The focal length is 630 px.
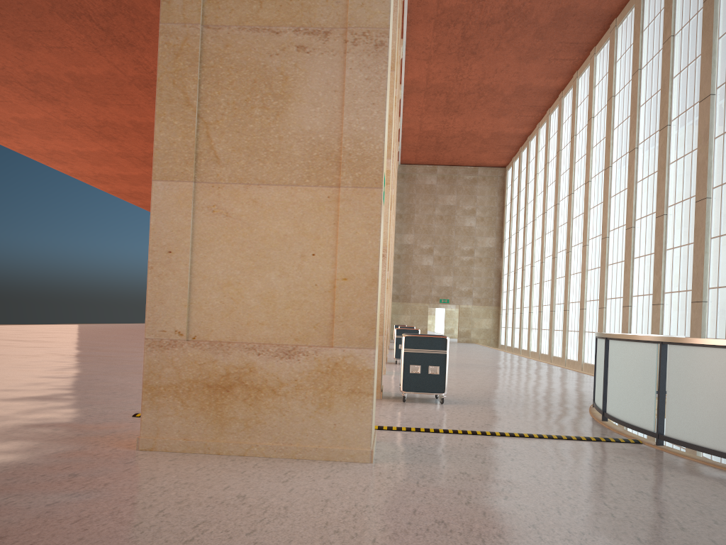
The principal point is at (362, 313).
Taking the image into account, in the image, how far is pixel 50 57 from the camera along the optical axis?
39292mm

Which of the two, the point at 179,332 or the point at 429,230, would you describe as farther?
the point at 429,230

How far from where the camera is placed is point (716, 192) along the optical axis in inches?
820

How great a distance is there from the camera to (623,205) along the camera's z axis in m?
29.4

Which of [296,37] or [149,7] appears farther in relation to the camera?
[149,7]

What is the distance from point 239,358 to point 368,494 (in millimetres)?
2637

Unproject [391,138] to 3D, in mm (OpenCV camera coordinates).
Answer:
(672, -4106, 14680)

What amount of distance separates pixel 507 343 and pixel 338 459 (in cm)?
5105

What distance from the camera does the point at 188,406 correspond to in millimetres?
8154

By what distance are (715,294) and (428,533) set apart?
1888cm

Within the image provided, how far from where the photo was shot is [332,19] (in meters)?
8.15

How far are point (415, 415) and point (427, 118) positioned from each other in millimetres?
39374

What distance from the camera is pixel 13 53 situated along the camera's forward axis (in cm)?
3887

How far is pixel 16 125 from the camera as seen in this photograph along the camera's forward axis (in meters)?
54.4

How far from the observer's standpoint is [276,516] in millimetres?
5721

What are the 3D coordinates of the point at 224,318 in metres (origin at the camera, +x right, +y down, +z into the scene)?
(-1.81, 0.06, 8.18)

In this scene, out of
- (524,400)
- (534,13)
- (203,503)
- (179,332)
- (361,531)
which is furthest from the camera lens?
(534,13)

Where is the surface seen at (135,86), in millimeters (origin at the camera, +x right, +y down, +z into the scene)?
(-15906, -15807, 43779)

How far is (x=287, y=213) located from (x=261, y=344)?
5.66 feet

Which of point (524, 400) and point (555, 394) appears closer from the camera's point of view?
point (524, 400)

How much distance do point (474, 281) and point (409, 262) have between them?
666 centimetres

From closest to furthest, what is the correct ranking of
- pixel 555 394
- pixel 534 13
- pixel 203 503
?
pixel 203 503 < pixel 555 394 < pixel 534 13

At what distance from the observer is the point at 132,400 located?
41.3 feet
